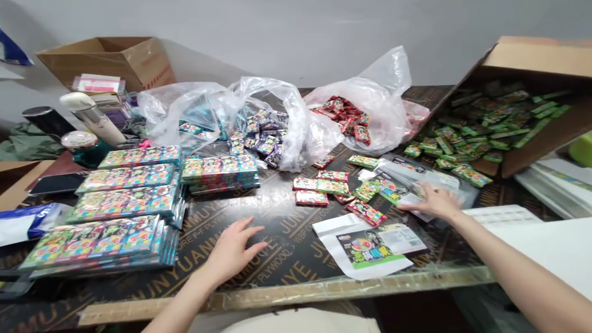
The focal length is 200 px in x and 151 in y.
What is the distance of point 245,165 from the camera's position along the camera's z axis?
1.685ft

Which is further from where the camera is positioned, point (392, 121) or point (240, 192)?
point (392, 121)

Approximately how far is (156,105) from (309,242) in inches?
28.64

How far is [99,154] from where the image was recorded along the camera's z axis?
0.500 metres

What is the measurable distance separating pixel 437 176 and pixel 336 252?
1.508 feet

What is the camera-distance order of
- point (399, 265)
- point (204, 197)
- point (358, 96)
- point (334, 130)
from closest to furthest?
point (399, 265) < point (204, 197) < point (334, 130) < point (358, 96)

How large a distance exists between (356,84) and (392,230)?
0.604m

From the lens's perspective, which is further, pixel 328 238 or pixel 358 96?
pixel 358 96

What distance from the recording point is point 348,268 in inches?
17.84

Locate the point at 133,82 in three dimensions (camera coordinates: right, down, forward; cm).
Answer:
(-59.8, -40.8, 61.9)

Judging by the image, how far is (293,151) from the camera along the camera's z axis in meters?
0.586

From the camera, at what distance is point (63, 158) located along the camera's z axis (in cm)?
56.5

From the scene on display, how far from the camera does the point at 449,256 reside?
0.523 metres

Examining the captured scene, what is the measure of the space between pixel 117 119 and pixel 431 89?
1678 mm

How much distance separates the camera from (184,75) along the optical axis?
1.092 m

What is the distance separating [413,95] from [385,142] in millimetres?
810

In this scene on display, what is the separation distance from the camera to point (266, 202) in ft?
1.757

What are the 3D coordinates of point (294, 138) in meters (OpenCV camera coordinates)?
(-0.009, -0.109, 0.589)

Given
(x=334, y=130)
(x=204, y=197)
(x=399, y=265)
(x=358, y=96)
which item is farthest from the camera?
(x=358, y=96)

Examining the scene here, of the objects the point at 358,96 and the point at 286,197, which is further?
the point at 358,96

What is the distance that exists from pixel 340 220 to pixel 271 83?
559 millimetres

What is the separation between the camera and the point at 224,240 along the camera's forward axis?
0.350 m

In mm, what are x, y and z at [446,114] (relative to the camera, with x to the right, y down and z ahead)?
(581, -276, 868)
